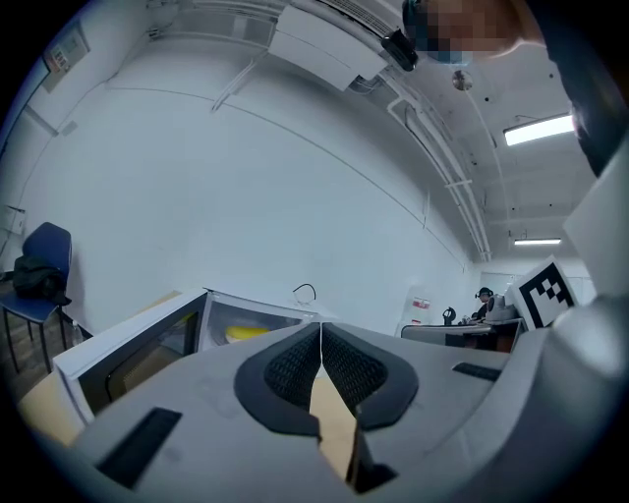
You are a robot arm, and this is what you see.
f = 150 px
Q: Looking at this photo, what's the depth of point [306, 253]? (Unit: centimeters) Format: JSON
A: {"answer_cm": 100.8}
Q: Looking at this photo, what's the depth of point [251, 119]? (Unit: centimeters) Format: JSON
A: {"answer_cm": 82.5}
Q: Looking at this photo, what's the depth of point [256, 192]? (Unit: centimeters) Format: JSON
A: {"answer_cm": 86.3}
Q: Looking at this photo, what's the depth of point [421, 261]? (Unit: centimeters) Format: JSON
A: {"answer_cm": 168.2}
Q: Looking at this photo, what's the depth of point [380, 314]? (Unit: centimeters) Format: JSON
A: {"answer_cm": 134.3}
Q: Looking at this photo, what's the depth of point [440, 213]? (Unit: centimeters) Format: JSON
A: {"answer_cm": 202.2}
